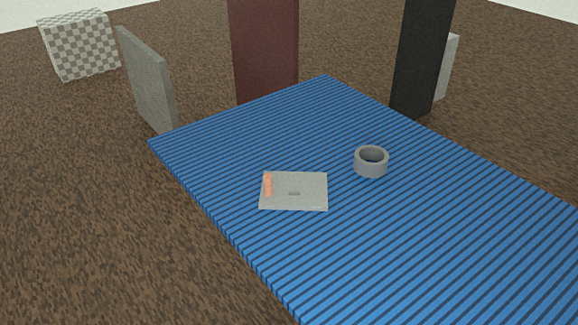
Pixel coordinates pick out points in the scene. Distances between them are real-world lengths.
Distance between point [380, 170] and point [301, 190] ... 24.2 cm
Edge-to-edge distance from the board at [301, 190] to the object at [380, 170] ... 8.8 cm
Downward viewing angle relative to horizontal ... 38°
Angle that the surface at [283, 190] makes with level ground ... 0°
